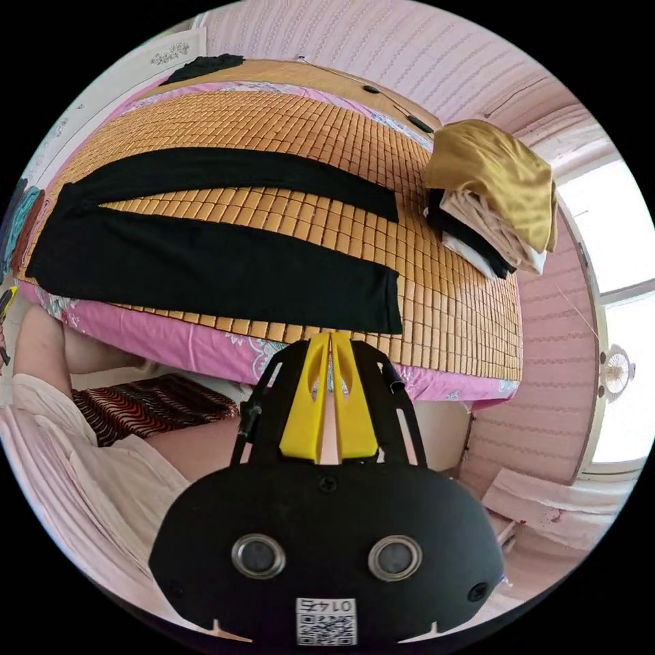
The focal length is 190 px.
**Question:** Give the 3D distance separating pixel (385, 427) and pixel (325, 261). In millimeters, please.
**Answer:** About 233mm, straight-line.

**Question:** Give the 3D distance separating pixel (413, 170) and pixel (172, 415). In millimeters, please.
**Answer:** About 817mm, straight-line.

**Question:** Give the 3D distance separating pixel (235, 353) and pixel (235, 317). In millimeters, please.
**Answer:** About 44mm, straight-line.

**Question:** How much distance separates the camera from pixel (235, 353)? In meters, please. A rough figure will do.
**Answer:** Approximately 0.22m.

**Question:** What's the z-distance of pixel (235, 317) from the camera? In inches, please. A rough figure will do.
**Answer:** About 8in.

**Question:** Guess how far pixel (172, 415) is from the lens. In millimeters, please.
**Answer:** It's about 300mm away.

